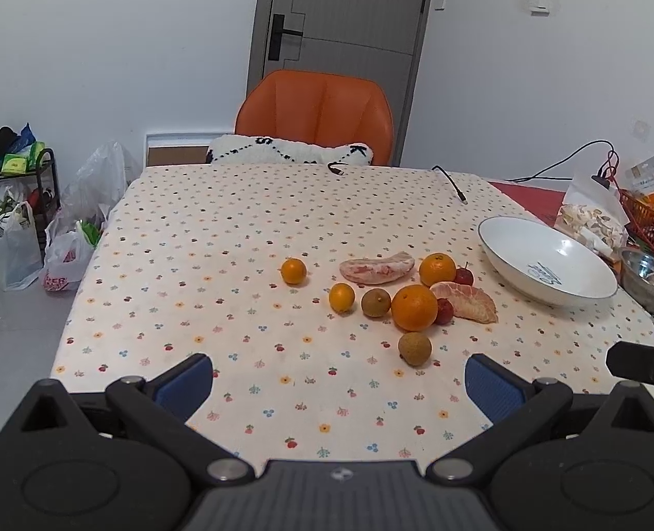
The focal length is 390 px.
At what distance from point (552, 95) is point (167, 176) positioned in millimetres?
1226

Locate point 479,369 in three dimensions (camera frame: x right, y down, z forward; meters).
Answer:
(0.053, 0.037, 0.124)

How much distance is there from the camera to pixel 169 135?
67.40 inches

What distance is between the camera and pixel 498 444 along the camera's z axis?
0.213 ft

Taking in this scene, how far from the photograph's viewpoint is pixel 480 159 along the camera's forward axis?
4.878 feet

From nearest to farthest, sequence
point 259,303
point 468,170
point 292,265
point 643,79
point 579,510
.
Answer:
1. point 579,510
2. point 259,303
3. point 292,265
4. point 643,79
5. point 468,170

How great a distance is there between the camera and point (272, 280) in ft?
1.260

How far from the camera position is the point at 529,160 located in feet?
4.009

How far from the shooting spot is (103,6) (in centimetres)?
125.0

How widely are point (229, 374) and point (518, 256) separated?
412 millimetres

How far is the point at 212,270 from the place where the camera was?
0.382 meters

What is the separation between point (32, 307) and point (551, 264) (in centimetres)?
178.6

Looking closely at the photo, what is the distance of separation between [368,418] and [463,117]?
5.346 feet

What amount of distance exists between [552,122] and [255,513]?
55.56 inches

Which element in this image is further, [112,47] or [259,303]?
[112,47]

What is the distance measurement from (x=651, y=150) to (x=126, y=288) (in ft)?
3.963

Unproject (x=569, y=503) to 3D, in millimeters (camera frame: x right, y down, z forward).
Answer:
(38, 38, 43)

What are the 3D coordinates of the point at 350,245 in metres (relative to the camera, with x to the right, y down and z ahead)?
(0.028, -0.025, 0.463)

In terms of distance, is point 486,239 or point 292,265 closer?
point 292,265

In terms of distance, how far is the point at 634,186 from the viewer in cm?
76.8

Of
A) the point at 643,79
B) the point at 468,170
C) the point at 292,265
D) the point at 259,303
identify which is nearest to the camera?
the point at 259,303

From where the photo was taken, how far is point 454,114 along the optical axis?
161.9 cm
